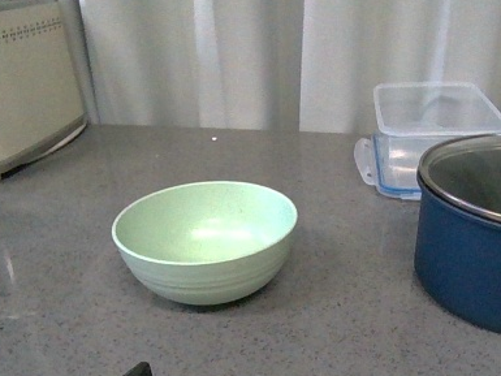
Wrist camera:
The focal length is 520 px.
- Planning a pinch grasp on the green bowl at (204, 242): how wide is it?
a: 11cm
b: 50cm
c: 5cm
d: 24cm
- a
- How far from the camera would you say the green bowl at (204, 242) is?
a: 43cm
b: 7cm
c: 13cm
d: 24cm
- a
